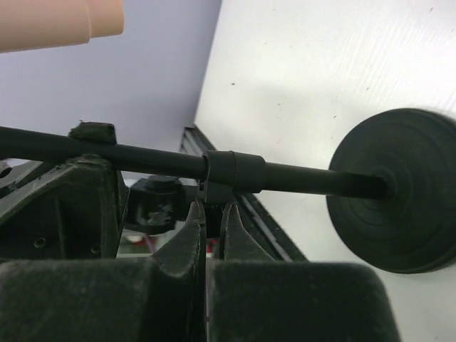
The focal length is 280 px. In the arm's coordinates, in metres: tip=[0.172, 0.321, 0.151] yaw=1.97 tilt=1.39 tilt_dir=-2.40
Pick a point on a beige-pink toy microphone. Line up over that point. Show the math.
Beige-pink toy microphone: at (32, 24)
Where the gripper would land: (369, 221)
Offset right in the image ≈ 0.001 m
Offset up in the image ≈ 0.080 m
Image right, in the arm's axes = (cos(yaw), sin(yaw)) = (cos(1.97), sin(1.97)) = (-0.389, 0.921)
Image up, in the arm's axes = (-sin(yaw), cos(yaw)) = (-0.921, -0.389)
Move = offset right · image right + offset up · image up = 0.001 · (-0.389, 0.921) + 0.080 · (-0.921, -0.389) = (-0.074, -0.030) m
Goal = tip + move = (0.172, 0.321) + (-0.074, -0.030) = (0.098, 0.291) m
Distance to move = √((-0.074)² + (-0.030)²) = 0.080 m
Lined up before the move (within 0.02 m)? 0.080 ≥ 0.02, so no
